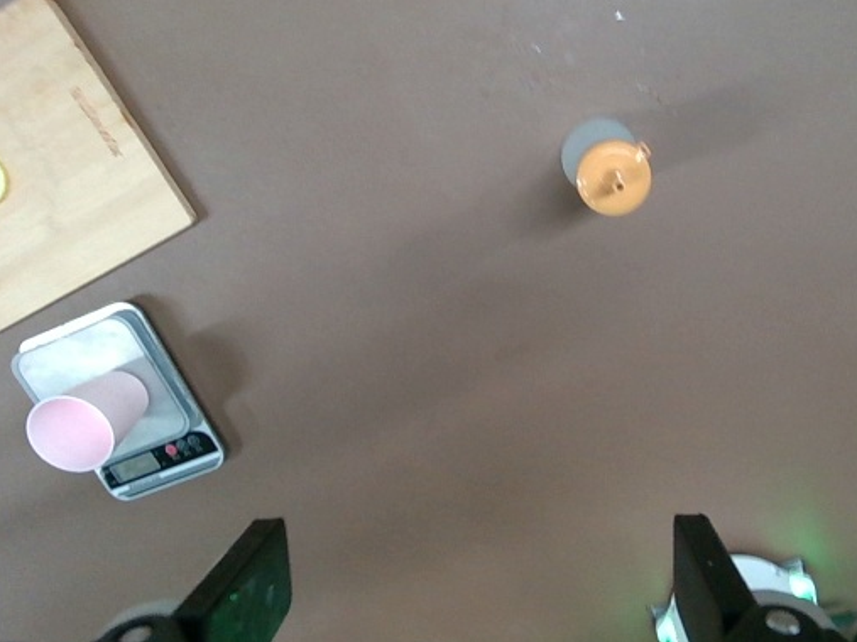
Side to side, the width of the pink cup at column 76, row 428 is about 6.9 centimeters.
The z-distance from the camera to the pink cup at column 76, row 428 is 58.5 centimeters.
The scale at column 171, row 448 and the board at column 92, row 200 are 27.4 centimeters apart.
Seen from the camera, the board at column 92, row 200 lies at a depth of 63.5 centimeters.
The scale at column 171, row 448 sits 70.7 centimeters from the camera.
